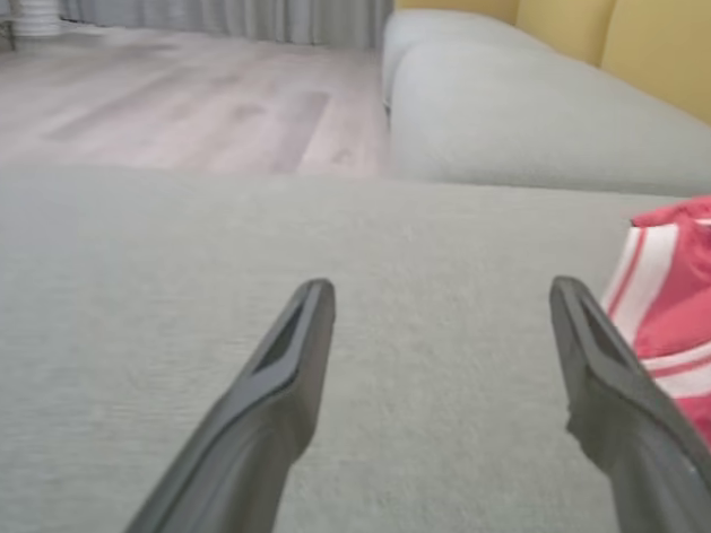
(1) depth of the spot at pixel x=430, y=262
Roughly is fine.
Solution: around 34 centimeters
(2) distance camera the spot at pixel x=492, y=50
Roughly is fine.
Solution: around 131 centimeters
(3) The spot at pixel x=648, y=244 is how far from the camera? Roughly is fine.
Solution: around 25 centimeters
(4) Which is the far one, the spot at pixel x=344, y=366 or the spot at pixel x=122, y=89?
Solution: the spot at pixel x=122, y=89
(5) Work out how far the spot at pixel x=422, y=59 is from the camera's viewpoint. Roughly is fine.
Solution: around 129 centimeters
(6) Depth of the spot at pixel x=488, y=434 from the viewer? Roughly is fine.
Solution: around 22 centimeters
